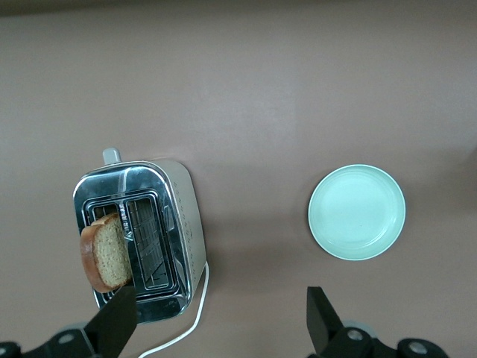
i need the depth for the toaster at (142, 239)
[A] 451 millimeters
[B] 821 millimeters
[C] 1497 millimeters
A
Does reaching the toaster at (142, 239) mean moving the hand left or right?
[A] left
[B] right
A
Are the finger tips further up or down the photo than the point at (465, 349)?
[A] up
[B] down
A
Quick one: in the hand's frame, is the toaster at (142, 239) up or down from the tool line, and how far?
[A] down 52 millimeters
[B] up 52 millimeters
A
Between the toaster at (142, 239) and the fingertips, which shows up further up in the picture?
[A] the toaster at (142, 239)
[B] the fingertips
A
